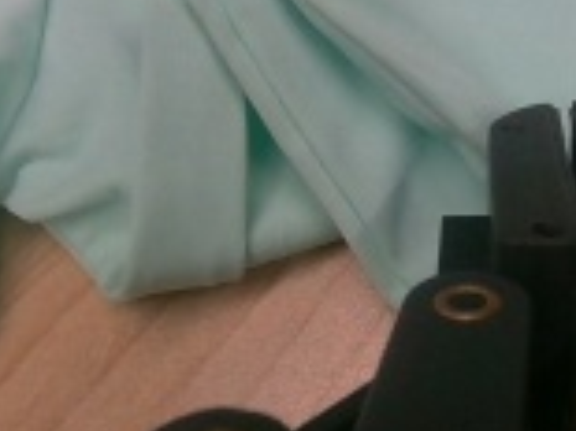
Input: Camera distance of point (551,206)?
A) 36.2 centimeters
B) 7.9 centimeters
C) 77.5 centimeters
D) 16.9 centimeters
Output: B
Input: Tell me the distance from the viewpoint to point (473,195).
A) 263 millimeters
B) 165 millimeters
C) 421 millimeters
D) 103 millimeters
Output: D
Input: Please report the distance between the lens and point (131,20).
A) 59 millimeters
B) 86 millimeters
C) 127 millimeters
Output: C
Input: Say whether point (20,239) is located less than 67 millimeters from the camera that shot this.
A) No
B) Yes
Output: A
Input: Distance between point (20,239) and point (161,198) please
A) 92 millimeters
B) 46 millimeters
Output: B
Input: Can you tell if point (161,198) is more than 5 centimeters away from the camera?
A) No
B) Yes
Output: B
